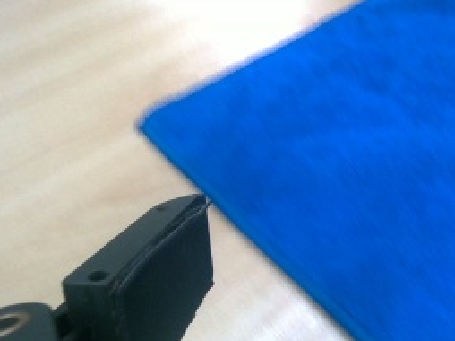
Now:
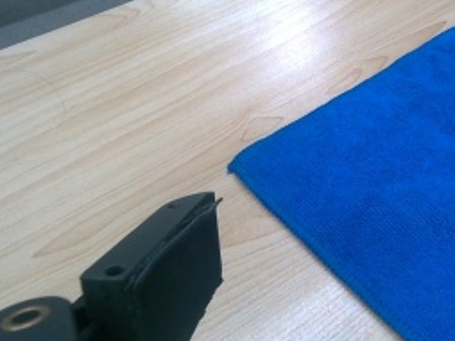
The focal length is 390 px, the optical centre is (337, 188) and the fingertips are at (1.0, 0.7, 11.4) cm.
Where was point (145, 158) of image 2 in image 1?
[49, 120]
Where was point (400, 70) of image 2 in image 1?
[325, 32]
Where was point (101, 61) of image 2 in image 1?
[8, 23]
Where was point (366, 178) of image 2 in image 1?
[279, 134]
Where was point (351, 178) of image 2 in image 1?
[264, 134]
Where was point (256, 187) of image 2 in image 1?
[164, 146]
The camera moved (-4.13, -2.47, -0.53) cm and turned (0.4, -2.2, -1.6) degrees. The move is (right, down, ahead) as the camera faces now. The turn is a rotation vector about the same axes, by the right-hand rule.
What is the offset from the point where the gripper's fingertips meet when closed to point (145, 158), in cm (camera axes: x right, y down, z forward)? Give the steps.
Same point in image 1: (49, 120)
Lens distortion: small
Corrected for the turn = (49, 120) rotated by (-0.4, 2.2, 1.6) degrees = (74, 117)
Shift in x = 74 - 145 = -71 px
Pixels from centre = 74 - 337 = -263 px
Depth = (focal length * move right - pixels from centre * move ahead) / shift = (390 * (-4.13) - (-263) * (-0.53)) / (-71) = (-1610.7 - 139.39) / (-71) = -1750.09 / (-71) = 24.6 cm
Right of the camera = (x - centre x) * depth / focal length = (145 - 337) * 24.6 / 390 = -12.1 cm
Down from the camera = (y - centre y) * depth / focal length = (158 - 188) * 24.6 / 390 = -1.9 cm
Offset = (right, down, depth) - fingertips = (-12.1, -1.9, 24.6) - (1.0, 0.7, 11.4) = (-13.1, -2.6, 13.2) cm
If I closed now, would that point be between the fingertips? no
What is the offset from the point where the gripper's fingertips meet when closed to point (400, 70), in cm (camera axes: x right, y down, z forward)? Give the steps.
Same point in image 1: (325, 32)
Lens distortion: small
Corrected for the turn = (325, 32) rotated by (-0.4, 2.2, 1.6) degrees = (344, 35)
Shift in x = 344 - 400 = -56 px
Pixels from centre = 344 - 337 = 7 px
Depth = (focal length * move right - pixels from centre * move ahead) / shift = (390 * (-4.13) - 7 * (-0.53)) / (-56) = (-1610.7 - (-3.71)) / (-56) = -1606.99 / (-56) = 28.7 cm
Right of the camera = (x - centre x) * depth / focal length = (400 - 337) * 28.7 / 390 = 4.6 cm
Down from the camera = (y - centre y) * depth / focal length = (70 - 188) * 28.7 / 390 = -8.7 cm
Offset = (right, down, depth) - fingertips = (4.6, -8.7, 28.7) - (1.0, 0.7, 11.4) = (3.6, -9.4, 17.3) cm
If I closed now, would that point be between the fingertips? no
